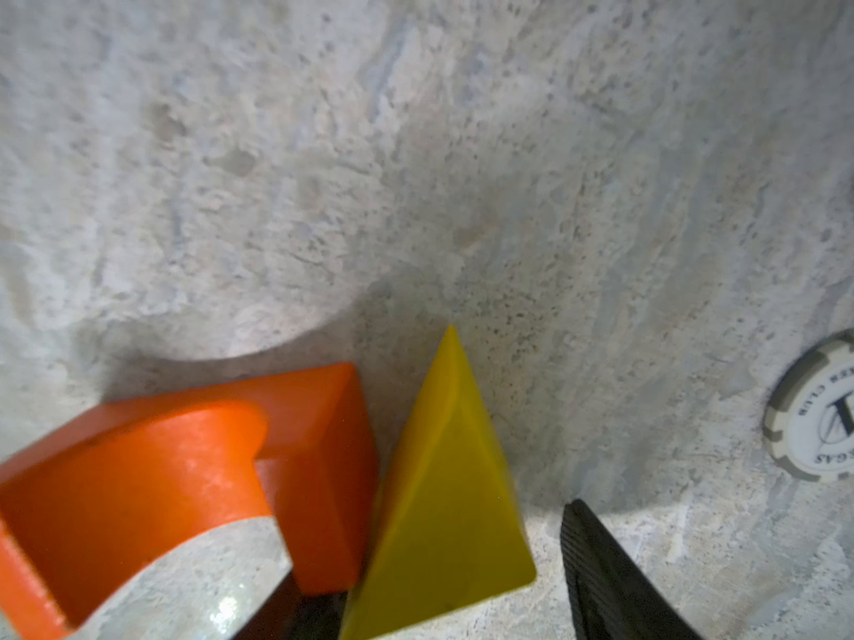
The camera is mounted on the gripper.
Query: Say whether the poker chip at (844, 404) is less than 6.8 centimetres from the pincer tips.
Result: no
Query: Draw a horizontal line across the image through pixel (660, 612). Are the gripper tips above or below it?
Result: above
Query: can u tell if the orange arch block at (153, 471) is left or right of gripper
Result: left
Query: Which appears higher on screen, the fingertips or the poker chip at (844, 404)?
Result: the poker chip at (844, 404)
